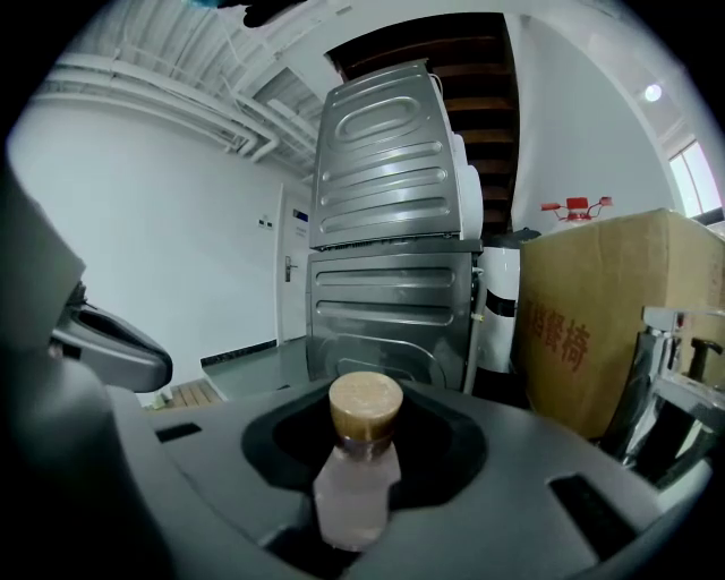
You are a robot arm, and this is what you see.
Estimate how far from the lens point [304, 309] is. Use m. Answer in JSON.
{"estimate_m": 2.405}
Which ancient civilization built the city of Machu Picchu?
The Inca civilization built Machu Picchu.
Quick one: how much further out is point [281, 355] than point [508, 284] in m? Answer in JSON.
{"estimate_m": 0.966}
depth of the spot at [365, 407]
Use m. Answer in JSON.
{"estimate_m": 0.067}
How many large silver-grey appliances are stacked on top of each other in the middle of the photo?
Two
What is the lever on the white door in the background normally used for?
It is used to open and close the door.
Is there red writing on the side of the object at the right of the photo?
Yes, there are red characters printed on its side.
